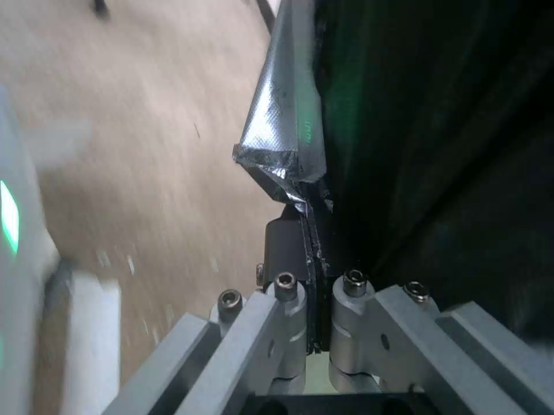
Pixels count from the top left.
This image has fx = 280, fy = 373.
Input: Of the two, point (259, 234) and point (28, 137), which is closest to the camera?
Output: Point (28, 137).
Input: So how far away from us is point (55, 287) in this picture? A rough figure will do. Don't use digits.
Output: Thirty-three centimetres.
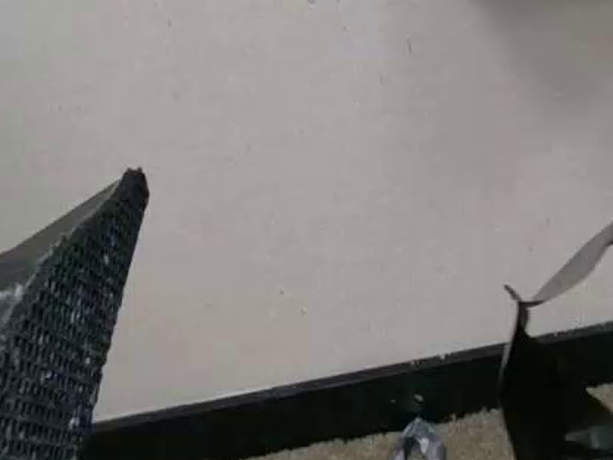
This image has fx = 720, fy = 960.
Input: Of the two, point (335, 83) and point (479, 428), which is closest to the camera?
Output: Point (335, 83).
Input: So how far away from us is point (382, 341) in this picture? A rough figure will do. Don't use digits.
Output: Sixty-nine centimetres.
